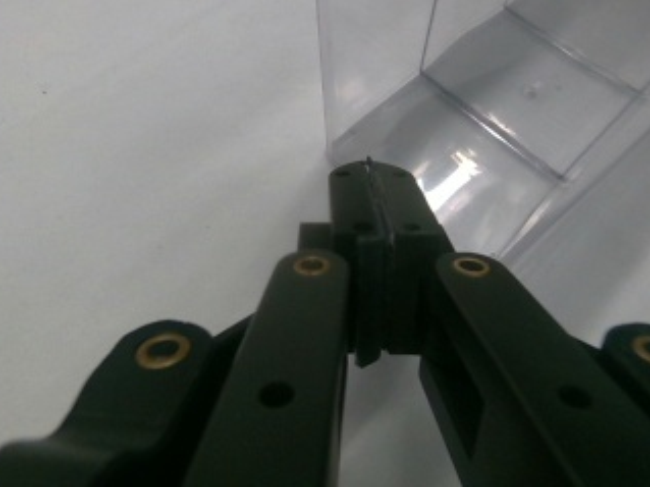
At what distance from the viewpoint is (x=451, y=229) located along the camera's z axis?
11.4 cm

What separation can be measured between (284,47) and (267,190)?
0.053 meters

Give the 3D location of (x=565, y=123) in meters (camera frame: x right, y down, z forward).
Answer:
(0.070, -0.035, 0.126)

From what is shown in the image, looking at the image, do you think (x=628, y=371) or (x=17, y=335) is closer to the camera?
(x=628, y=371)

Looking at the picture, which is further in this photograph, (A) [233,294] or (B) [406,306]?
(A) [233,294]

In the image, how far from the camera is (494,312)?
0.224 feet

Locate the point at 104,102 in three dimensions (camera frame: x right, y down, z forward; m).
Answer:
(-0.068, -0.043, 0.137)

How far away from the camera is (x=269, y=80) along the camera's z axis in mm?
138

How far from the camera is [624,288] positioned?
107 millimetres

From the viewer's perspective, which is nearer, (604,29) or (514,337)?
(514,337)

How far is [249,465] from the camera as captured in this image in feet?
0.149

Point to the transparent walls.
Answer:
(384, 60)

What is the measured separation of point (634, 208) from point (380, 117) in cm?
7.3

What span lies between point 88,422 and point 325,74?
11.7 centimetres

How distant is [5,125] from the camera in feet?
0.445

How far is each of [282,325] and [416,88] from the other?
9.8 centimetres

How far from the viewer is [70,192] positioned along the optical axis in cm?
12.5

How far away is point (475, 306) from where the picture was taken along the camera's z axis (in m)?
0.070
